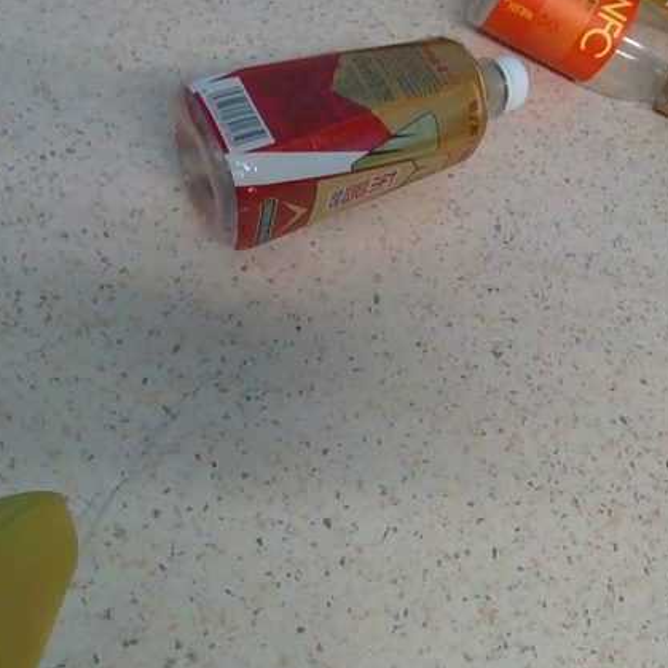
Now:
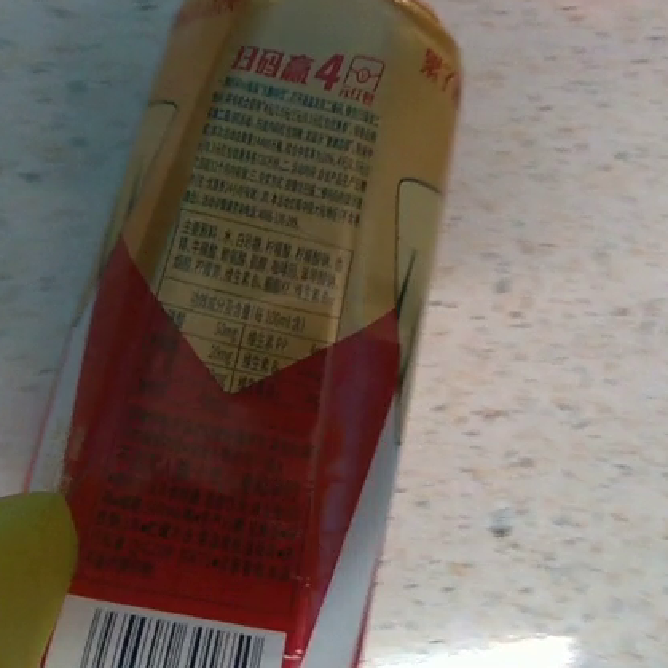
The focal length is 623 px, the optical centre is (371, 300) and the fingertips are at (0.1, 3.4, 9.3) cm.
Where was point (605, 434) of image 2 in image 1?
[563, 316]
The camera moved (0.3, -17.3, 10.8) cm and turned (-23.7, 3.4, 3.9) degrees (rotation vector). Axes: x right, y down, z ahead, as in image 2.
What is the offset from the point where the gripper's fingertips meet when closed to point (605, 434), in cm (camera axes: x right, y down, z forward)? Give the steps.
Match in image 1: (563, 316)
Lens distortion: small
Without the rotation = (563, 316) rotated by (23.7, -3.4, -3.9) degrees = (528, 34)
Disparity in y = 34 - 434 = -400 px
Pixels from centre = 34 - 300 = -266 px
Depth = (focal length * move down - pixels from centre * move ahead) / disparity = (623 * (-17.3) - (-266) * 10.8) / (-400) = (-10777.9 - (-2872.8)) / (-400) = -7905.1 / (-400) = 19.8 cm
Right of the camera = (x - centre x) * depth / focal length = (605 - 371) * 19.8 / 623 = 7.4 cm
Down from the camera = (y - centre y) * depth / focal length = (434 - 300) * 19.8 / 623 = 4.3 cm
From the fingertips = (right, down, depth) - fingertips = (7.4, 4.3, 19.8) - (0.1, 3.4, 9.3) = (7.3, 0.9, 10.5) cm
If I closed now, would that point be between the fingertips? no
